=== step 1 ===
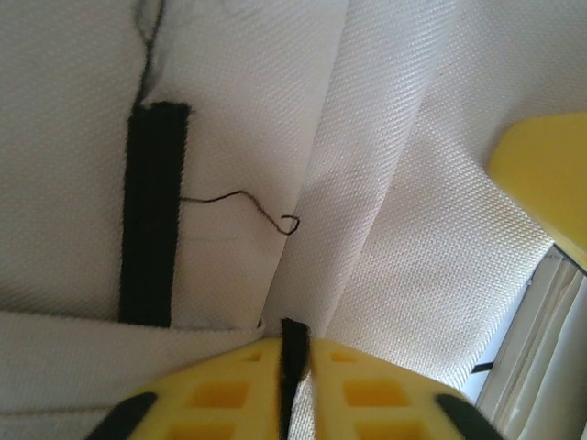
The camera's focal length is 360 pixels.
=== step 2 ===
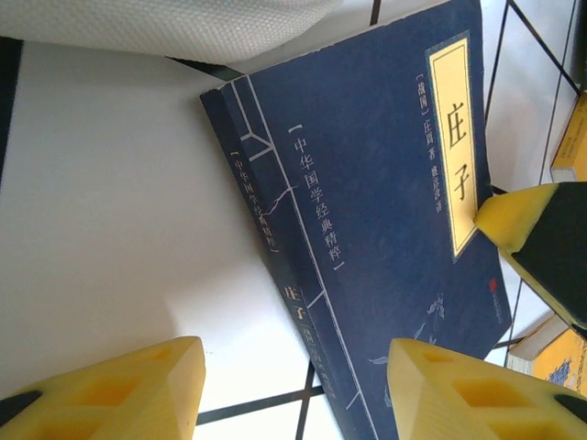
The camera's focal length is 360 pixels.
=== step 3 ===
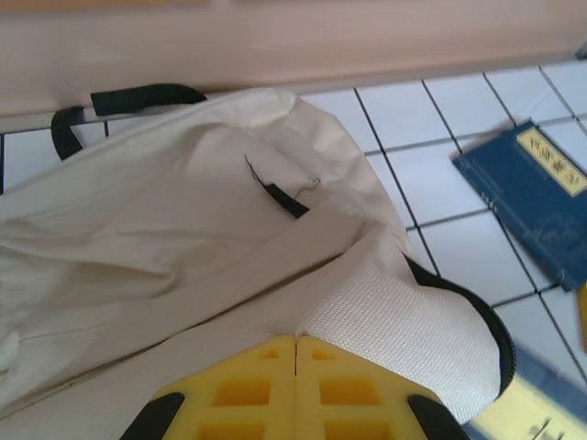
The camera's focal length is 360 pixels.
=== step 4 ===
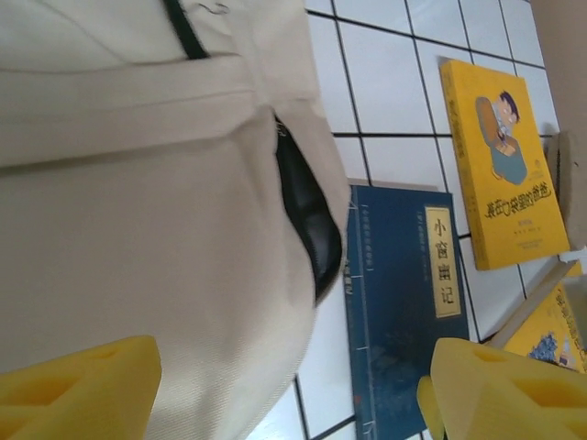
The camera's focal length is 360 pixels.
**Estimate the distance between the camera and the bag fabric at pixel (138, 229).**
6.2 inches

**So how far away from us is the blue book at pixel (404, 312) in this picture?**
10.8 inches

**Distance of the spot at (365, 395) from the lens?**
9.8 inches

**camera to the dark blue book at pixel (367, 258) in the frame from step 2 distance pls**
5.0 inches

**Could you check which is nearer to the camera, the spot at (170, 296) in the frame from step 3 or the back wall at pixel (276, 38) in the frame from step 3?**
The spot at (170, 296) in the frame from step 3

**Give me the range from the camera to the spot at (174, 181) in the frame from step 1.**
2.8 inches

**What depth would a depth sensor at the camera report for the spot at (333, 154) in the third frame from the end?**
4.3 inches

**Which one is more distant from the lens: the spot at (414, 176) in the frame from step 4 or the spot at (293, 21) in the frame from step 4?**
The spot at (414, 176) in the frame from step 4

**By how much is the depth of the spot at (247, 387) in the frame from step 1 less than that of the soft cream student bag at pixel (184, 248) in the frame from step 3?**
10.5 inches

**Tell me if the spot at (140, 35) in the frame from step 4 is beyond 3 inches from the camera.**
Yes

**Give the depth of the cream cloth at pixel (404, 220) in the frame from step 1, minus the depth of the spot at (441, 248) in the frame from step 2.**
-2.8 inches

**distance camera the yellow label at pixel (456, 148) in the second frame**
6.1 inches

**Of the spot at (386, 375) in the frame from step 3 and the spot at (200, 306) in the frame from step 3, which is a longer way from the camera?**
The spot at (200, 306) in the frame from step 3

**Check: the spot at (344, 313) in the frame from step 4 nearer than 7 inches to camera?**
No

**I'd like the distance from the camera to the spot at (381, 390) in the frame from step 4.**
10.0 inches

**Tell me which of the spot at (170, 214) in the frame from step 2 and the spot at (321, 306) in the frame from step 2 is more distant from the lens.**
The spot at (321, 306) in the frame from step 2

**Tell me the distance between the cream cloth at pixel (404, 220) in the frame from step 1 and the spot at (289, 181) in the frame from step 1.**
1.2 inches

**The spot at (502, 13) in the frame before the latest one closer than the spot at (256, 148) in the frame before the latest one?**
No

